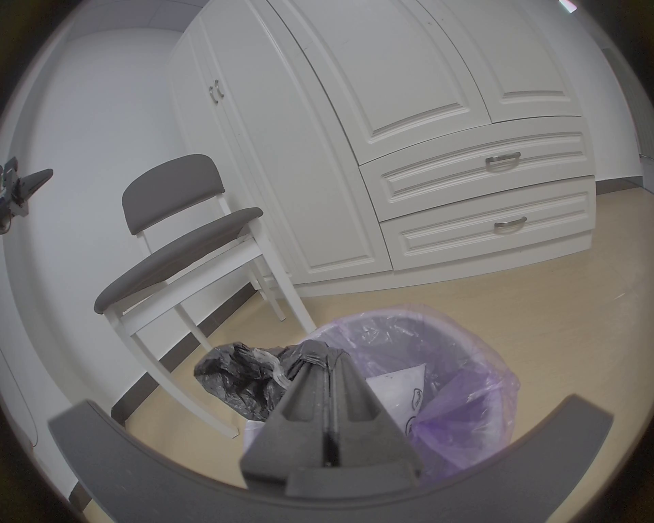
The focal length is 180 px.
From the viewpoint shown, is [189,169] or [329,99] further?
[189,169]

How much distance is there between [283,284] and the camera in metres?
0.373

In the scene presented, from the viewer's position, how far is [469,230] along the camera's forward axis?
1.410 feet

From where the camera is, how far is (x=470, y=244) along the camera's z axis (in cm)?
44.5

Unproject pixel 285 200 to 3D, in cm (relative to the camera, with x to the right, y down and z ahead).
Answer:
(-15.7, -23.3, 63.9)

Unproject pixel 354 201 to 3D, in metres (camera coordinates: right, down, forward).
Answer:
(0.089, -0.191, 0.541)

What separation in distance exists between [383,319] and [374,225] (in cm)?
40.7

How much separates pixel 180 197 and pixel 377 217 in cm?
68.7

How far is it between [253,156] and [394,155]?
517 mm

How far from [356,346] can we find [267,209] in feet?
2.142

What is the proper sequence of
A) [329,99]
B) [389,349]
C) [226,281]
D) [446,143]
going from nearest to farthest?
[389,349] → [446,143] → [329,99] → [226,281]

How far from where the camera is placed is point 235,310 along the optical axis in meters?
1.075

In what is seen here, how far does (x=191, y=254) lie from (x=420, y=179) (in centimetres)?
56.4

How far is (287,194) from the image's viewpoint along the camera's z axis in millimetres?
622

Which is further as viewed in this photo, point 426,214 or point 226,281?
point 226,281

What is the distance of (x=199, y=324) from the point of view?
860 millimetres

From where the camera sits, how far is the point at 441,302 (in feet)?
1.549

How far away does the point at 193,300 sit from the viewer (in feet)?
2.848

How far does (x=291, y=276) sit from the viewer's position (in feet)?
2.734

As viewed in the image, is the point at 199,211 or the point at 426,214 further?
the point at 199,211

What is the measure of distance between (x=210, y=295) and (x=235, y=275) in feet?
0.730

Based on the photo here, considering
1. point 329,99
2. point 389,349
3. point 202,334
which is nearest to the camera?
point 389,349

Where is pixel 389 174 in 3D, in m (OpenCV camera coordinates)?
(0.178, -0.248, 0.455)
